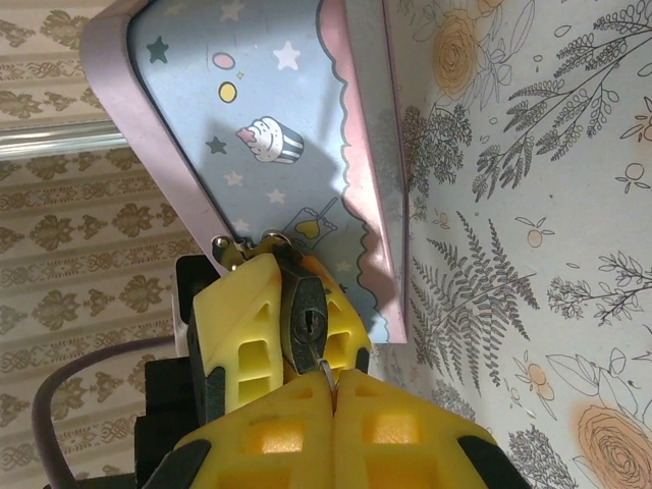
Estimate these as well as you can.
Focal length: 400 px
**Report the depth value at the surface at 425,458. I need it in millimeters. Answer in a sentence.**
Relative to the camera, the surface at 425,458 sits at a depth of 60 mm.

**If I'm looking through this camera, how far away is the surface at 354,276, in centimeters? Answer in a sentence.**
Relative to the camera, the surface at 354,276 sits at a depth of 15.6 cm.

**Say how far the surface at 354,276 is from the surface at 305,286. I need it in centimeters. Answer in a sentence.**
Measured point to point, the surface at 354,276 and the surface at 305,286 are 3.7 cm apart.

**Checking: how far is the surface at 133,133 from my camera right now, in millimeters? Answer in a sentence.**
Seen from the camera, the surface at 133,133 lies at a depth of 114 mm.

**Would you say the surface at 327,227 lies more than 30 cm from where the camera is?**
no

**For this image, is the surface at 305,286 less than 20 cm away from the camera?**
yes

